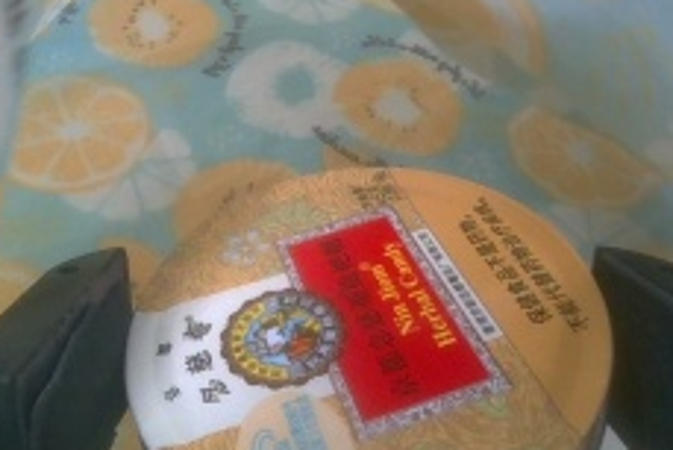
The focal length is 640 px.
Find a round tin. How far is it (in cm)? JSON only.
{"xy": [374, 372], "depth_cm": 7.8}
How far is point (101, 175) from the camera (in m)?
0.200
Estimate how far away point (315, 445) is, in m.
0.073
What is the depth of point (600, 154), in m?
0.224
